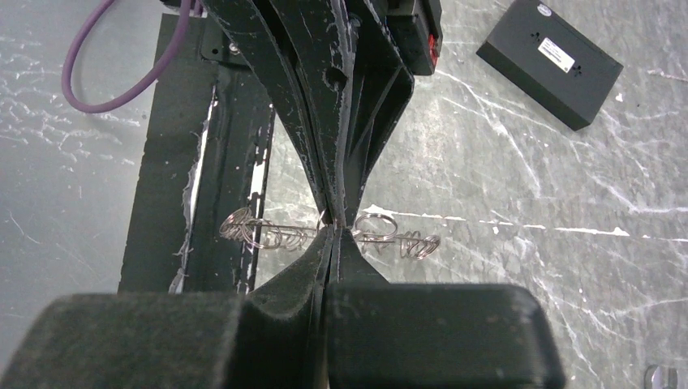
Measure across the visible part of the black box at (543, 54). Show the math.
True size ≈ 15.8 cm
Opposite edges: (500, 20), (603, 102)
Size in the image = √((603 − 500)² + (102 − 20)²) = 132 px
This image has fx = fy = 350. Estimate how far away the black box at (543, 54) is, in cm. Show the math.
Depth = focal length × true size ÷ size in the image = 350 × 15.8 ÷ 132 = 41.9 cm
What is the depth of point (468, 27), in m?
0.436
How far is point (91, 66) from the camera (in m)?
0.349
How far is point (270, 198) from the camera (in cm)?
35.9
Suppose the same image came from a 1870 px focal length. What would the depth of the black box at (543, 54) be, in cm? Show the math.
Depth = focal length × true size ÷ size in the image = 1870 × 15.8 ÷ 132 = 223.8 cm
